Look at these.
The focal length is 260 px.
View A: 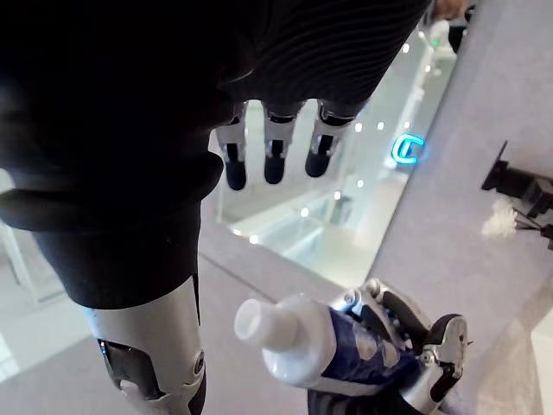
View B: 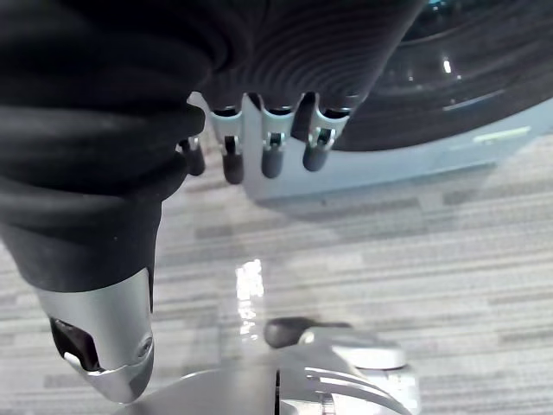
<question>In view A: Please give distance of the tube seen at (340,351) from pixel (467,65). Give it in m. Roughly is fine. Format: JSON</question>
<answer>{"result_m": 0.60}</answer>
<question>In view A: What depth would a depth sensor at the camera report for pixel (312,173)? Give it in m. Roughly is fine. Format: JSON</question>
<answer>{"result_m": 0.17}</answer>
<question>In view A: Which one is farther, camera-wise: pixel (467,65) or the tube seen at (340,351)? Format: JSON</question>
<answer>{"result": "pixel (467,65)"}</answer>
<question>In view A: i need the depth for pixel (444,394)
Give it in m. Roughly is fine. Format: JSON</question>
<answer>{"result_m": 0.21}</answer>
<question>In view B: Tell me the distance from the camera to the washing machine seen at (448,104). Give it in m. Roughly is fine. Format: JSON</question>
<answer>{"result_m": 0.34}</answer>
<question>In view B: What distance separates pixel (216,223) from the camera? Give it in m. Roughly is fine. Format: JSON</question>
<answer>{"result_m": 0.63}</answer>
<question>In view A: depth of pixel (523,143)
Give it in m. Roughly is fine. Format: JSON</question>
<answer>{"result_m": 0.47}</answer>
